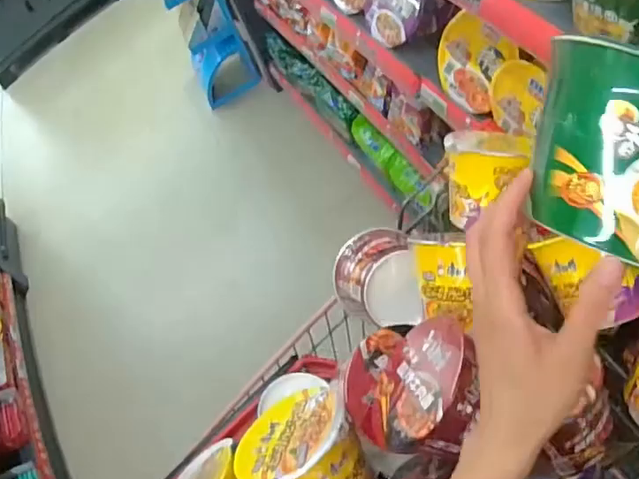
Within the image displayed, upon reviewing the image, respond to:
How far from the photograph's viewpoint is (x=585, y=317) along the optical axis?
0.25 m

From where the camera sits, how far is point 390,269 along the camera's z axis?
2.263 ft

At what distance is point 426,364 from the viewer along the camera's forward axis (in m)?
0.47

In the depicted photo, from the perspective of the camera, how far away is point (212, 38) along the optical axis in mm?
1900

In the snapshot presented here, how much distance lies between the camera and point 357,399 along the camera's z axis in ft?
1.72
